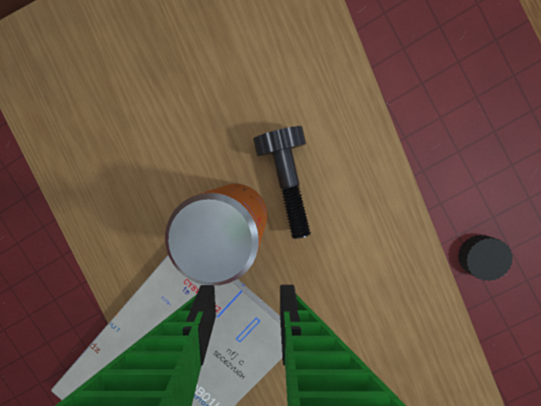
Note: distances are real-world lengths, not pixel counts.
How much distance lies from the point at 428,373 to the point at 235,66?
38.6 centimetres

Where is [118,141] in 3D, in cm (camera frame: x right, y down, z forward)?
(-16.1, -6.6, 33.1)

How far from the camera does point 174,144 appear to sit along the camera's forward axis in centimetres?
32.9

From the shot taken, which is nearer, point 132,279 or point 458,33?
point 458,33

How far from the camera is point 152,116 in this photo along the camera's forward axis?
0.327 metres

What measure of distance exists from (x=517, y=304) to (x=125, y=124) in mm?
452

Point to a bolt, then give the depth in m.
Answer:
(287, 172), 0.294 m

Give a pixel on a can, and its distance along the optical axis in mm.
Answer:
(217, 233), 213 mm

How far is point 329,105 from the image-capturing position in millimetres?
318

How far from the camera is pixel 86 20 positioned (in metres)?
0.318

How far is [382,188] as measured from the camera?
12.82 inches

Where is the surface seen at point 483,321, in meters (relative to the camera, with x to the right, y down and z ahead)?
(0.225, 0.125, 0.338)

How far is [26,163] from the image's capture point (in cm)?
33.9

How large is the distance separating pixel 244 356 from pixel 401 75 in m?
0.329

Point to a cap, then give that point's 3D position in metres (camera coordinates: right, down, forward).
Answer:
(485, 257), at (0.211, 0.053, 0.314)

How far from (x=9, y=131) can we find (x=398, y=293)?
17.82 inches

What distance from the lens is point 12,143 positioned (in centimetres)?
33.7

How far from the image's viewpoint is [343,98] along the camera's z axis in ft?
1.040

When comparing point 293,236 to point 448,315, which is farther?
point 448,315

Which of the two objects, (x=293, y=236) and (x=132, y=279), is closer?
(x=293, y=236)

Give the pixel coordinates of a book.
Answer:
(229, 350)
